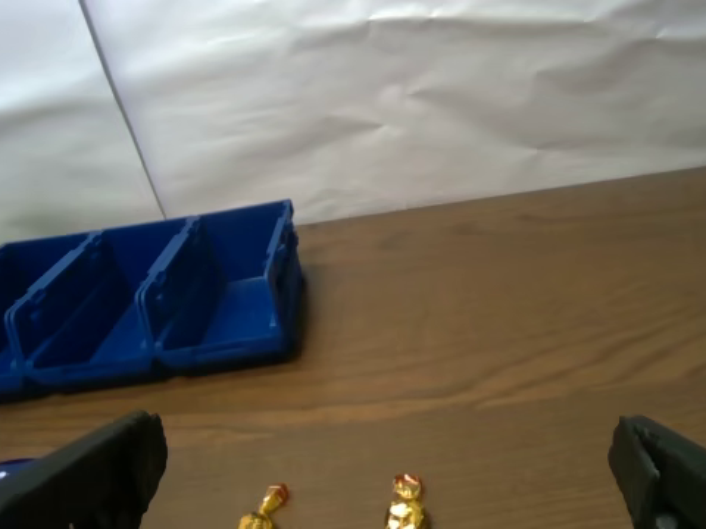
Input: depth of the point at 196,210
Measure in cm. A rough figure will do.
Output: 62
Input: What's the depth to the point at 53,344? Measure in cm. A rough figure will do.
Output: 41
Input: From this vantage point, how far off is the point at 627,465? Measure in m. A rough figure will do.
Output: 0.09
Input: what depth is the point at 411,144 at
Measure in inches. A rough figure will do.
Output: 22
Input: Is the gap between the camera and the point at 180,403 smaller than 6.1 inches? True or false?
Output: False
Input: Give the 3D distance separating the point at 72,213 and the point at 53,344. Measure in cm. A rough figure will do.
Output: 28
